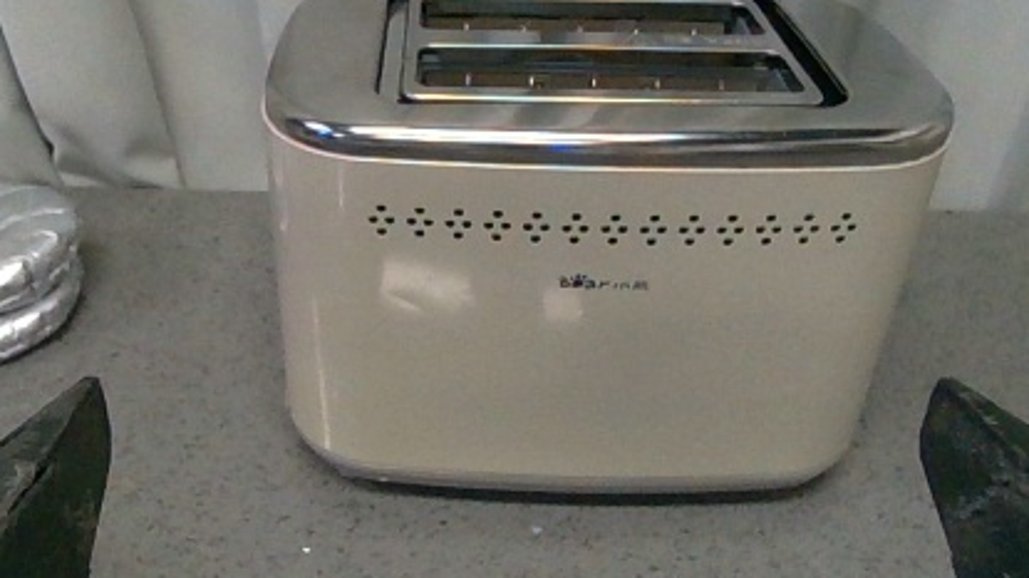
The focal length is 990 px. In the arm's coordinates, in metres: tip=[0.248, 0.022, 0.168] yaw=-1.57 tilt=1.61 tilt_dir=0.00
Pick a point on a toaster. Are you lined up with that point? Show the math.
Toaster: at (598, 222)
Spot straight below the gripper: below the picture
Gap right in the picture: about 0.053 m
Gap up in the picture: about 0.219 m
Picture right, in the arm's axes = (cos(yaw), sin(yaw)) = (cos(-1.57), sin(-1.57)) = (0.001, -1.000)
Picture up, in the arm's axes = (-sin(yaw), cos(yaw)) = (1.000, 0.001)
Move = gap right * picture right + gap up * picture up = 0.053 * (0.001, -1.000) + 0.219 * (1.000, 0.001) = (0.219, -0.053) m
Goal = tip + move = (0.248, 0.022) + (0.219, -0.053) = (0.467, -0.031) m
Length of the move = sqrt(0.219^2 + (-0.053)^2) = 0.225 m
Lined up (within 0.02 m)? 0.225 >= 0.02, so no
